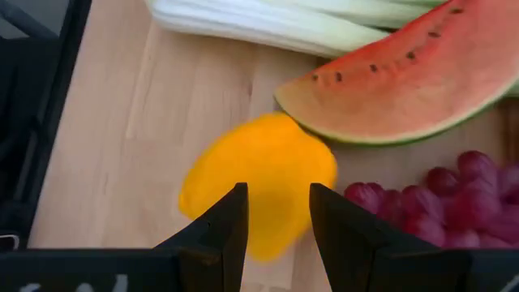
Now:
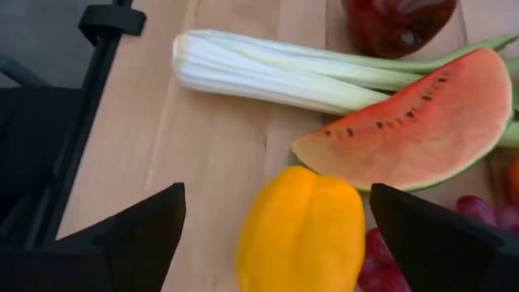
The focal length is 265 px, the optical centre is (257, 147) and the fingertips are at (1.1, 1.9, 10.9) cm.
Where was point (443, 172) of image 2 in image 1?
[440, 122]
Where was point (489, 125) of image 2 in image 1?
[503, 67]
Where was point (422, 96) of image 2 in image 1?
[428, 32]
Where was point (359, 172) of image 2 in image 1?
[345, 122]
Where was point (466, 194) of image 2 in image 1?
[471, 149]
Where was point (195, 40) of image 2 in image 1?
out of view
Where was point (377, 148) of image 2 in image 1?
[367, 94]
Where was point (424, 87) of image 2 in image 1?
[431, 21]
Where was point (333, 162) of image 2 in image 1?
[317, 111]
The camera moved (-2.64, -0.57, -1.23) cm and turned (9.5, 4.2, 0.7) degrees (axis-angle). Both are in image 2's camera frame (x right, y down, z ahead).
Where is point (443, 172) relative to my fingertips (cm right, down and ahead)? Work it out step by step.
In image 1: (440, 122)
Lens distortion: small
With the camera's turn undone = (440, 122) rotated by (-9.5, -4.2, -0.7) degrees = (412, 164)
Shift in x = 412 - 443 = -31 px
Pixels from centre = 412 - 257 = 155 px
Depth = (focal length · move right - pixels from centre · move ahead) / shift = (265 · (-2.64) - 155 · (-1.23)) / (-31) = (-699.6 - (-190.65)) / (-31) = -508.95 / (-31) = 16.4 cm
Right of the camera ≈ 11.7 cm
Down from the camera ≈ 1.6 cm
Offset = (right, down, depth) - fingertips = (11.7, 1.6, 16.4) - (1.1, 1.9, 10.9) = (10.6, -0.3, 5.5) cm
Is that point where the fingertips would close? no
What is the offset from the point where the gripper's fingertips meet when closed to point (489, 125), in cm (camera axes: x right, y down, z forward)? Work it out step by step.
In image 1: (503, 67)
Lens distortion: small
With the camera's turn undone = (503, 67) rotated by (-9.5, -4.2, -0.7) degrees = (461, 114)
Shift in x = 461 - 489 = -28 px
Pixels from centre = 461 - 257 = 204 px
Depth = (focal length · move right - pixels from centre · move ahead) / shift = (265 · (-2.64) - 204 · (-1.23)) / (-28) = (-699.6 - (-250.92)) / (-28) = -448.68 / (-28) = 16.0 cm
Right of the camera ≈ 14.2 cm
Down from the camera ≈ -1.4 cm
Offset = (right, down, depth) - fingertips = (14.2, -1.4, 16.0) - (1.1, 1.9, 10.9) = (13.1, -3.3, 5.1) cm
Is that point where the fingertips would close? no
